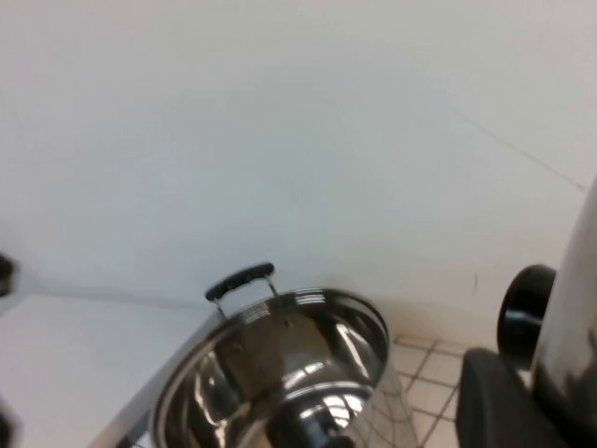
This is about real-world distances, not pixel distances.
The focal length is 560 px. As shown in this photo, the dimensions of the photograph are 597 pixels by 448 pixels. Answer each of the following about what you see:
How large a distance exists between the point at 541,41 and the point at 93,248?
828 mm

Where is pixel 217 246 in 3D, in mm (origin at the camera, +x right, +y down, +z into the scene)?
(-112, 15, 800)

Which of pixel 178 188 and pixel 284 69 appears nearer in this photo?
pixel 284 69

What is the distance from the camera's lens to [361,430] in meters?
0.437

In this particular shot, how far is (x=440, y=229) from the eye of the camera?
564mm

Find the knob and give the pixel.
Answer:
(526, 303)

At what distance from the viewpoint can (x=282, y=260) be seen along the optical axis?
29.00 inches

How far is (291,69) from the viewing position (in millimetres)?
556

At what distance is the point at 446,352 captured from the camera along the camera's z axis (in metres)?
0.637

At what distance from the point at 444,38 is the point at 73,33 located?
0.484m

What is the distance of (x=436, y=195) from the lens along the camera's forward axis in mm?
543

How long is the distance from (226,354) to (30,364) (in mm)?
535

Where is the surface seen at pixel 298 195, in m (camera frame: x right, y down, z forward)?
(0.003, -0.047, 0.649)

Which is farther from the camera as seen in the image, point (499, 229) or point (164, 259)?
point (164, 259)

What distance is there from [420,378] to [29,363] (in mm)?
692

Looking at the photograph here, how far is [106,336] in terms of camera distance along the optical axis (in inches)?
37.42

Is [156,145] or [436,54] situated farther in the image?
[156,145]

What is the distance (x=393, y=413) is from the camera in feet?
1.574
